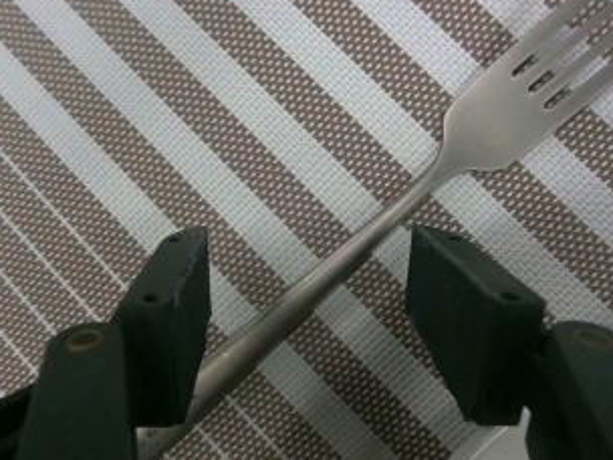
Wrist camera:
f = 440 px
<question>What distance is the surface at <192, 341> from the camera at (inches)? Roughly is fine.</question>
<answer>3 in</answer>
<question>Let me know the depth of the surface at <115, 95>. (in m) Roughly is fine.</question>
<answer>0.13 m</answer>
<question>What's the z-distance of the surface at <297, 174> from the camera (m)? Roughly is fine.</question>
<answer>0.13 m</answer>
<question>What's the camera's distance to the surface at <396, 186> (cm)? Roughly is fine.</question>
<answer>12 cm</answer>
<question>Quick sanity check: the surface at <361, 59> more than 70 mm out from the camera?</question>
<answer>yep</answer>
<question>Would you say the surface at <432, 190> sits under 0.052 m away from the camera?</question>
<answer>nope</answer>
